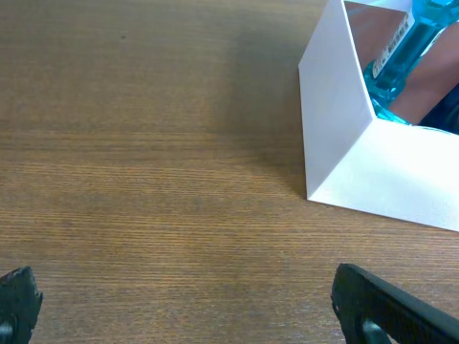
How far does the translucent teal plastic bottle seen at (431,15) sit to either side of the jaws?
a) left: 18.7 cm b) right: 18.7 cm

b

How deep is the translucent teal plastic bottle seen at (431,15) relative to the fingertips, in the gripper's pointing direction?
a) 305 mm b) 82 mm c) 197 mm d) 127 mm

c

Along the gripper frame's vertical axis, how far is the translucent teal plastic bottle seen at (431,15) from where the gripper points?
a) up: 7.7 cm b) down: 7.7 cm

a

